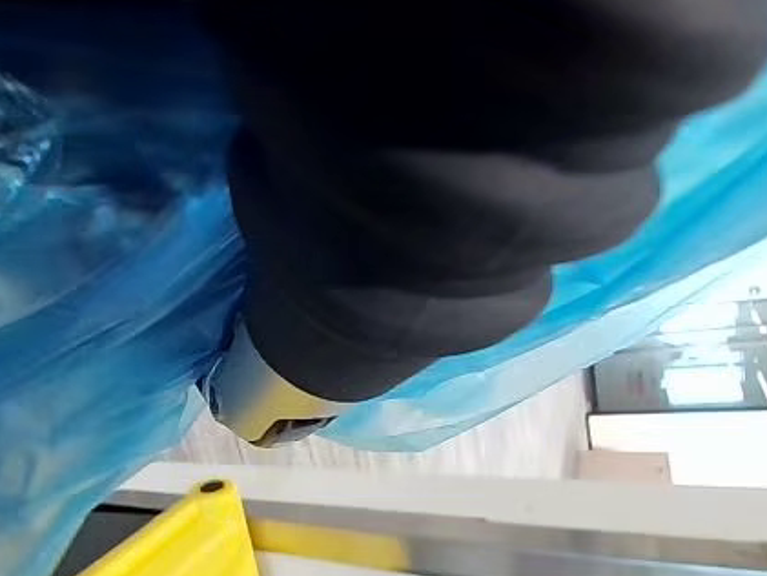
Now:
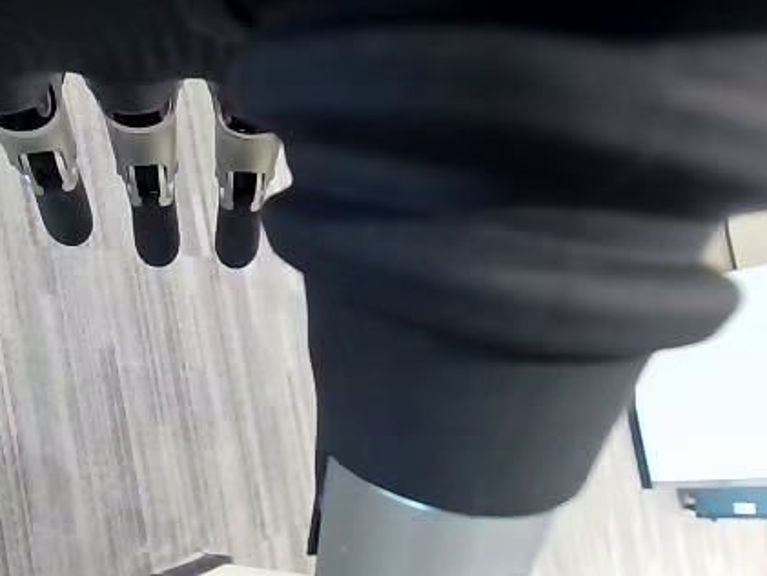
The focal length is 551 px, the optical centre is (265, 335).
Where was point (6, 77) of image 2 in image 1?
on the gripper
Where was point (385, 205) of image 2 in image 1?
on the gripper
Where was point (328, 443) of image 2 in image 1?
on the gripper
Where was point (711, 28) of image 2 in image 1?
on the gripper
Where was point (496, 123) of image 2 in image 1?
on the gripper
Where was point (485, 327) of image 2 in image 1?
on the gripper
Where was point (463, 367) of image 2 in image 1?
on the gripper
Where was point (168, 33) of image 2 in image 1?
on the gripper
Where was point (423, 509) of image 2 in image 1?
on the gripper
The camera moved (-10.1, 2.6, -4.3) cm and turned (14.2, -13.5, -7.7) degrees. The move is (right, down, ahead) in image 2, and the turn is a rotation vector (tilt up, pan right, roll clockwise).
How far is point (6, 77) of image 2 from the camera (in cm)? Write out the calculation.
Match in image 1: it moves with the camera, so can't triangulate
Depth ≈ 8.6 cm
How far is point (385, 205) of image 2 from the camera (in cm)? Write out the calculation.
Match in image 1: it moves with the camera, so can't triangulate
Depth ≈ 5.6 cm
